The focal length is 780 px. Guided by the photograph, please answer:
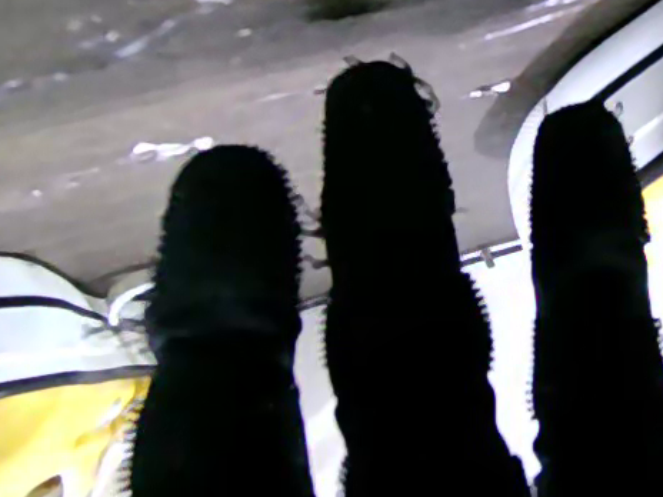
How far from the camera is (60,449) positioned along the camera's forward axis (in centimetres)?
21.6

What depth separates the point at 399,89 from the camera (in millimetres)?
105

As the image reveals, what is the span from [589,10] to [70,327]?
5.69 inches

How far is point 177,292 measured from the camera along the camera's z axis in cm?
9.7

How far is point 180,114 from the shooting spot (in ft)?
0.469

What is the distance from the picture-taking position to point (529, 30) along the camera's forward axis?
0.477ft

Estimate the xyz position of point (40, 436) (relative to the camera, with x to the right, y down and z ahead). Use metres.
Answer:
(-0.061, 0.041, 0.204)

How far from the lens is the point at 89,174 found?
16.1 centimetres

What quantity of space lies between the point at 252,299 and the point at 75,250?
124 millimetres

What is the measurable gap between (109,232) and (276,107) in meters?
0.067

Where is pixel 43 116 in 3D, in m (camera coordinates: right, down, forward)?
(-0.041, -0.021, 0.131)

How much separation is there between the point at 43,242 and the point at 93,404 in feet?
0.165

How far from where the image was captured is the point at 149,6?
0.347 ft

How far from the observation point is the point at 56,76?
0.119 meters

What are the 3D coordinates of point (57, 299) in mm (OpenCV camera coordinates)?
(-61, 11, 212)

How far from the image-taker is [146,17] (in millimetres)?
109
